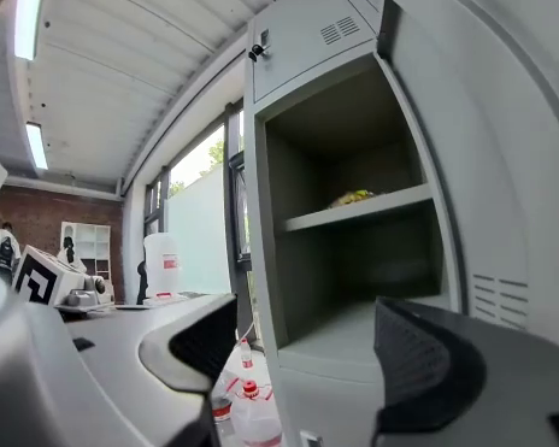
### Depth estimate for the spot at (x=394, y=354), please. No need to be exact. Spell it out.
Sixty-four millimetres.

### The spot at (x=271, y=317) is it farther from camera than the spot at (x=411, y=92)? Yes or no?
Yes.

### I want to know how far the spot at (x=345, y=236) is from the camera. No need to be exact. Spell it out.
Six hundred one millimetres.

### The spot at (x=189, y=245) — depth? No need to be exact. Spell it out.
Two thousand fifteen millimetres.

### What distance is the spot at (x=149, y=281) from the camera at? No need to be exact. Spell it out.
One thousand one hundred ninety-five millimetres.

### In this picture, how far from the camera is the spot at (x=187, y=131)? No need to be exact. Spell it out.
One thousand nine hundred thirty-three millimetres.

